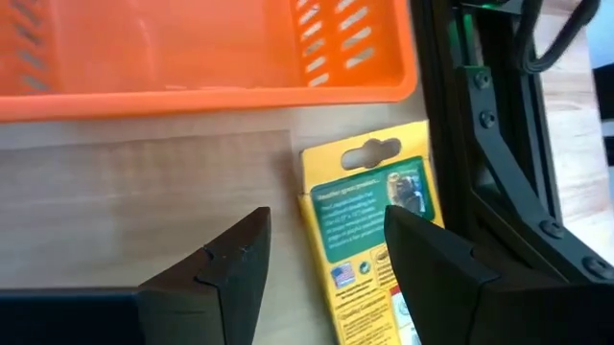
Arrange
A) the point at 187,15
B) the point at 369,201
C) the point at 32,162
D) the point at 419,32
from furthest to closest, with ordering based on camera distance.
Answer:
the point at 419,32, the point at 369,201, the point at 187,15, the point at 32,162

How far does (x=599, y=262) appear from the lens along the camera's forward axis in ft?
0.392

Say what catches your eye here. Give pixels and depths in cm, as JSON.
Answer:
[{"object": "yellow carded pack", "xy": [374, 241], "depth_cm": 14.1}]

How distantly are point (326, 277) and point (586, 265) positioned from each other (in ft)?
0.326

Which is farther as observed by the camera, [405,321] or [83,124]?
[405,321]

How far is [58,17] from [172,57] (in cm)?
3.6

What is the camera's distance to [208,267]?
66 mm

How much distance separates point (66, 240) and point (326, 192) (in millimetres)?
94

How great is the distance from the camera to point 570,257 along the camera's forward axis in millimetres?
121

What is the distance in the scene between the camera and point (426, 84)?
0.558 ft

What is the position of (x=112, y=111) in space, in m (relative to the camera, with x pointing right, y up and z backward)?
(-0.038, 0.012, -0.061)

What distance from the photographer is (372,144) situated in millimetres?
141

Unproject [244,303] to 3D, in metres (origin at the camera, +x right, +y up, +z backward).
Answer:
(-0.015, -0.032, -0.075)

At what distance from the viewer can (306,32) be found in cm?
13.2

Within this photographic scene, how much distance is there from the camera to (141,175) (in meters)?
0.114

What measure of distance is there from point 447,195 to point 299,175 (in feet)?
0.280

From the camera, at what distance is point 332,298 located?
5.19 inches

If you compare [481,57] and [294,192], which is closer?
[294,192]
